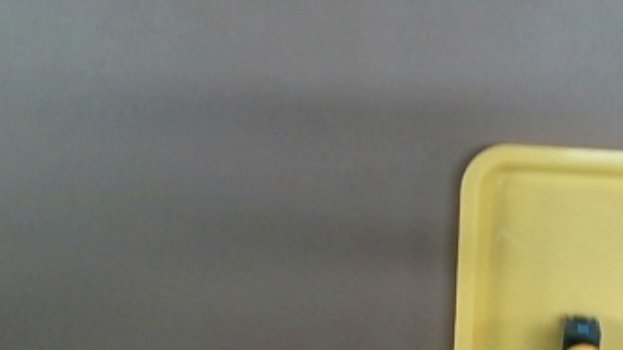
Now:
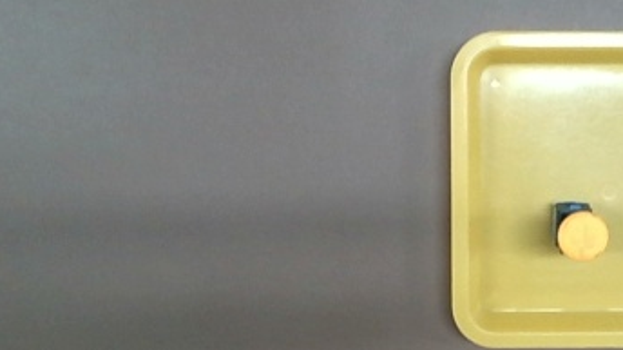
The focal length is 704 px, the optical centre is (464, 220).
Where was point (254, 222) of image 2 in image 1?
[261, 310]
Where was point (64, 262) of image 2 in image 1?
[80, 332]
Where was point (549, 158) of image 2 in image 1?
[562, 270]
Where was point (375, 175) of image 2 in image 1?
[382, 273]
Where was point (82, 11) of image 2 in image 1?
[101, 95]
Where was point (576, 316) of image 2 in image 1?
out of view
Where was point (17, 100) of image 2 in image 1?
[38, 177]
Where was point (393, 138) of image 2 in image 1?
[402, 239]
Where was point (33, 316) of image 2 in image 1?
out of view
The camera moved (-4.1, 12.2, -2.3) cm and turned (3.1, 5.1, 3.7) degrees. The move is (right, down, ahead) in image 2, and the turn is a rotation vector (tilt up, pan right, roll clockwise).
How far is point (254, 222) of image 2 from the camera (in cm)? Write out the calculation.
Match in image 1: (261, 310)
Lens distortion: small
Corrected for the turn = (261, 310) rotated by (-3.1, -5.1, -3.7) degrees = (197, 368)
Shift in y = 368 - 222 = 146 px
Pixels from centre = 368 - 220 = 148 px
Depth = (focal length * move down - pixels from centre * move ahead) / shift = (704 * 12.2 - 148 * (-2.3)) / 146 = (8588.8 - (-340.4)) / 146 = 8929.2 / 146 = 61.2 cm
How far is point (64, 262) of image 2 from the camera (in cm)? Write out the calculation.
Match in image 1: (80, 332)
Lens distortion: small
Corrected for the turn = (80, 332) rotated by (-3.1, -5.1, -3.7) degrees = (-1, 407)
Shift in y = 407 - 262 = 145 px
Pixels from centre = 407 - 220 = 187 px
Depth = (focal length * move down - pixels from centre * move ahead) / shift = (704 * 12.2 - 187 * (-2.3)) / 145 = (8588.8 - (-430.1)) / 145 = 9018.9 / 145 = 62.2 cm
